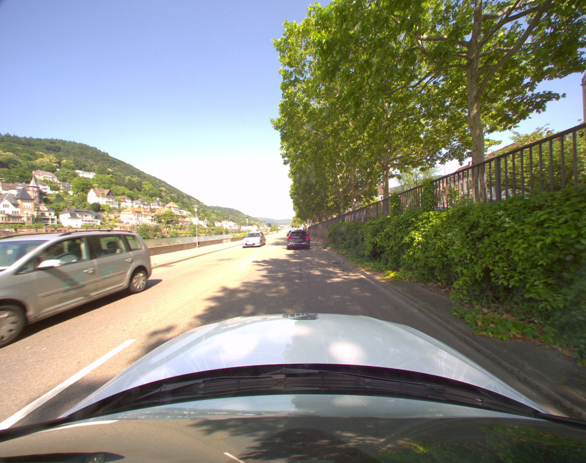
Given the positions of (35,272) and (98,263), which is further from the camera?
(98,263)

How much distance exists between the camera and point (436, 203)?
228 inches

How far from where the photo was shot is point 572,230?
2416 millimetres

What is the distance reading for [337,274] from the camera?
24.7 ft

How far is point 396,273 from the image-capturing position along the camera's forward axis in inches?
236

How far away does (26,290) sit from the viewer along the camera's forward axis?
3987mm

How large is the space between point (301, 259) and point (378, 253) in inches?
170

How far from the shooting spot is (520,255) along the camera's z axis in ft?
9.30

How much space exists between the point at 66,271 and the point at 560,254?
734 centimetres

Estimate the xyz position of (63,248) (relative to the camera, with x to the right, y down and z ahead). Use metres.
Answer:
(-5.69, 0.45, 5.34)

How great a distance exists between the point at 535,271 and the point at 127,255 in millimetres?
7738

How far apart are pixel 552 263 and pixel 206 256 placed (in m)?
15.3

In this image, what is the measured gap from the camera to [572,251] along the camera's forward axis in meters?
2.42

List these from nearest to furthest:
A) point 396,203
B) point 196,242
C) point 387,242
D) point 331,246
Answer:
point 387,242, point 396,203, point 331,246, point 196,242

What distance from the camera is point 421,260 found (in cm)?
508

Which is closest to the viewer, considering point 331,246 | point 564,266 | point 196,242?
point 564,266

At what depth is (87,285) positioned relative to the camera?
4285mm

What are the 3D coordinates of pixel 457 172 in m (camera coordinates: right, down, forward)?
(3.54, -1.26, 4.85)

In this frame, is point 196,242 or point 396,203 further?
point 196,242

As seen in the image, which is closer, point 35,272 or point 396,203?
point 35,272

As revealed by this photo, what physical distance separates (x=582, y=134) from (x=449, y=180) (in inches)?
90.0

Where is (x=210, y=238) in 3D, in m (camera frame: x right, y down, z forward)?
(-10.76, 1.01, 27.17)

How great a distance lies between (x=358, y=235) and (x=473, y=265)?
724 centimetres
